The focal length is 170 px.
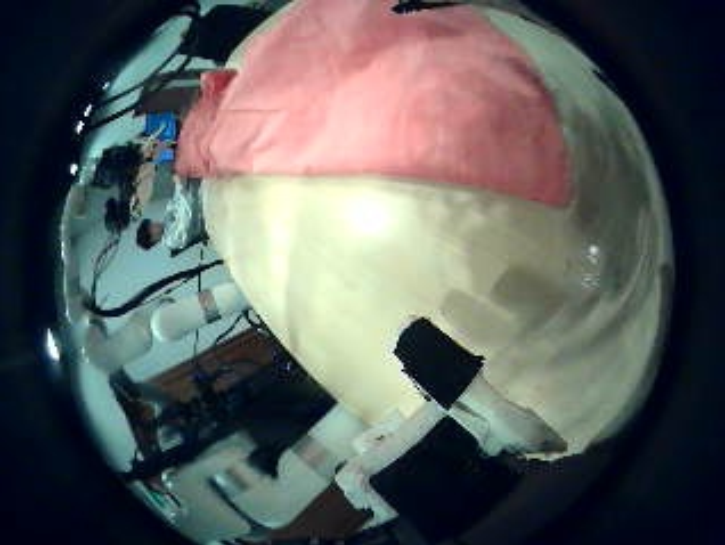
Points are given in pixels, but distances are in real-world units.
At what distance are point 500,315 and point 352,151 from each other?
155mm

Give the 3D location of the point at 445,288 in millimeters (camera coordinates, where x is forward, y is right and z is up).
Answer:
(108, 55, -11)

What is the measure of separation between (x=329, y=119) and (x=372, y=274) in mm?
136

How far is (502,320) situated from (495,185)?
3.23 inches

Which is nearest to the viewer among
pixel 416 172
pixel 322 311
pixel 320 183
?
pixel 416 172

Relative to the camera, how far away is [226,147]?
0.458ft

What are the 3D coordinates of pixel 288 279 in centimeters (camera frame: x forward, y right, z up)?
(22.1, -10.0, -1.0)

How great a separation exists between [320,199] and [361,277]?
8.0 centimetres

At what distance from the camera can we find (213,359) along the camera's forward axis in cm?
116.5

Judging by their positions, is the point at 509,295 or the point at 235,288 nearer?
the point at 509,295

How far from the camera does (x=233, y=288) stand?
412mm

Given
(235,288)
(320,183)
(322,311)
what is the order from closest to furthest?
(320,183), (322,311), (235,288)

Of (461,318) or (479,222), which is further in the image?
(461,318)

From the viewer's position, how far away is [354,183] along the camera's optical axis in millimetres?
122

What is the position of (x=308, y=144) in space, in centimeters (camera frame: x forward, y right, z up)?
(12.7, -4.7, 11.4)

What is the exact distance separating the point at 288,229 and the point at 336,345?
0.502 feet

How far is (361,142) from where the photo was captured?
0.351 ft

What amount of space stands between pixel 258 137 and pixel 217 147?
0.08m

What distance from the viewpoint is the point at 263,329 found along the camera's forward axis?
1.769ft

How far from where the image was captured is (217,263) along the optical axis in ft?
1.61

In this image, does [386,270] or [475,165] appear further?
[386,270]

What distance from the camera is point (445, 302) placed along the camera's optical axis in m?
0.11

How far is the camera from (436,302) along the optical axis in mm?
115
